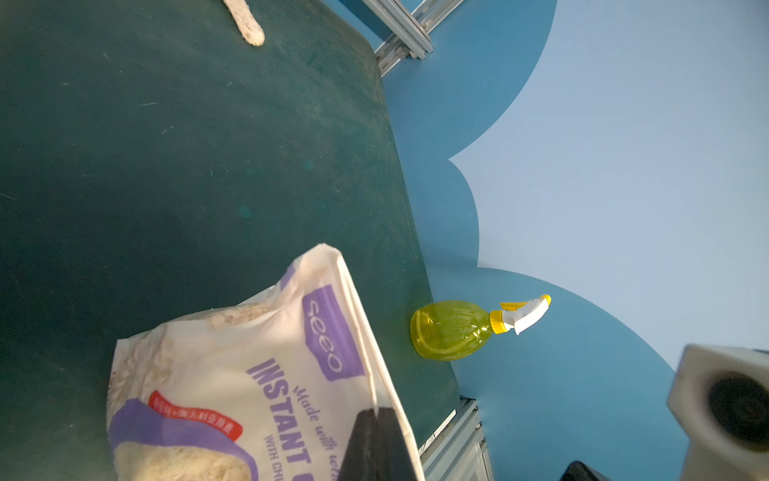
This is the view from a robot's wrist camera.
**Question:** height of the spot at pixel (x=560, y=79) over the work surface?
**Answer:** 10.4 in

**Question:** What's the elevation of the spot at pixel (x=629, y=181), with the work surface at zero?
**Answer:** 12.1 in

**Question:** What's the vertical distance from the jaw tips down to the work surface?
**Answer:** 7.6 in

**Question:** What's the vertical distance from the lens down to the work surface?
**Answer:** 10.4 in

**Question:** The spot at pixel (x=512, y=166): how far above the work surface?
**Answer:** 6.8 in

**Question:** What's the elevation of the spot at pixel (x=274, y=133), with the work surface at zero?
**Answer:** 0.0 in

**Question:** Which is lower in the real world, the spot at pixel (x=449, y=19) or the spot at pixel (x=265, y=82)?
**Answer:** the spot at pixel (x=265, y=82)

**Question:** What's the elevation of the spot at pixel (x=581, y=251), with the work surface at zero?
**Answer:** 9.2 in

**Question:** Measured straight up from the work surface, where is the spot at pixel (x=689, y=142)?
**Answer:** 14.6 in

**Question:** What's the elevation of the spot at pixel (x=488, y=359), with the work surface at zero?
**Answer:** 1.9 in

